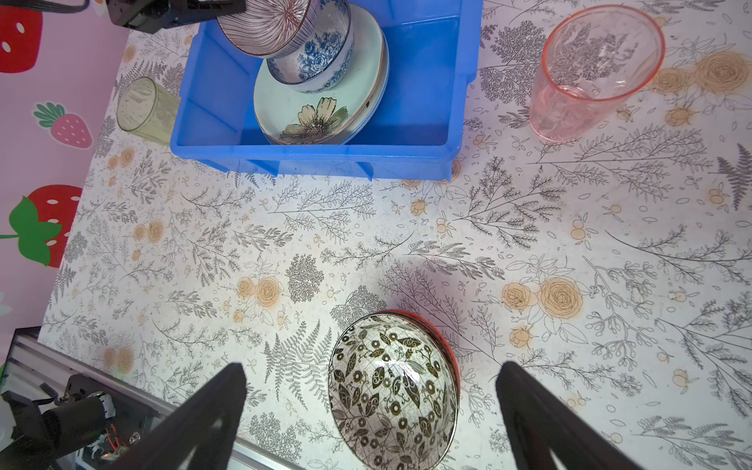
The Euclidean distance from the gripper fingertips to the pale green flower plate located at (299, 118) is 13.7 in.
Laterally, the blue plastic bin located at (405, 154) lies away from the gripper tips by 1.4 in right.
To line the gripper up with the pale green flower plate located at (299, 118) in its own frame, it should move 3.8 in left and 2.0 in up.
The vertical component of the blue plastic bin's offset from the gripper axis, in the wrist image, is 1.4 in up.
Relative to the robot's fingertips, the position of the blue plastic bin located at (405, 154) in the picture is higher.
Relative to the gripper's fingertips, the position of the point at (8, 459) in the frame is lower.
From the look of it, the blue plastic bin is 9.7 in from the camera.
